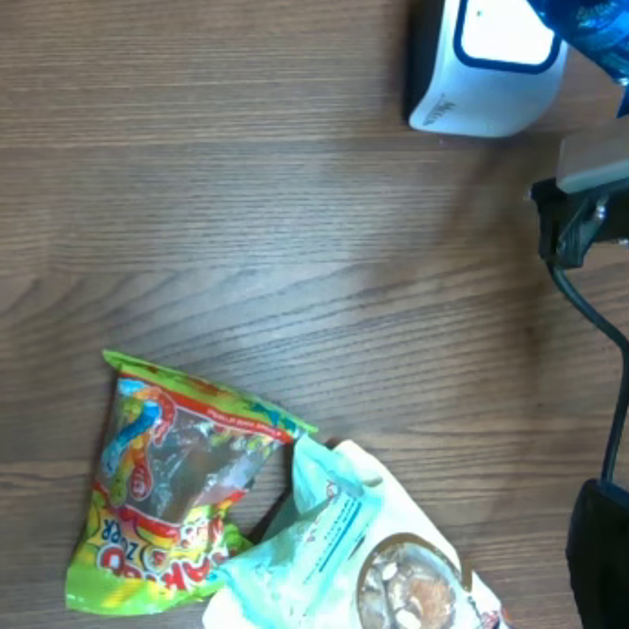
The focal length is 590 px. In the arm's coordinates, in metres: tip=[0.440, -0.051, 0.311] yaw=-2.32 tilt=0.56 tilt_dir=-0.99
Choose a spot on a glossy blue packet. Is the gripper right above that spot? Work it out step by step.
Glossy blue packet: pixel (613, 11)
Going straight down, the gripper lands at: (182, 392)
Error right in the image ≈ 0.196 m
Error up in the image ≈ 0.187 m
Image right, in the arm's axes = (cos(yaw), sin(yaw)) = (cos(-2.32), sin(-2.32)) = (-0.681, -0.732)
Image up, in the arm's axes = (-sin(yaw), cos(yaw)) = (0.732, -0.681)
Move = error right × image right + error up × image up = 0.196 × (-0.681, -0.732) + 0.187 × (0.732, -0.681) = (0.003, -0.271) m
Target = tip + move = (0.440, -0.051) + (0.003, -0.271) = (0.443, -0.322) m
Length of the move = √(0.003² + (-0.271)²) = 0.271 m
Lined up (within 0.02 m)? 0.271 ≥ 0.02, so no
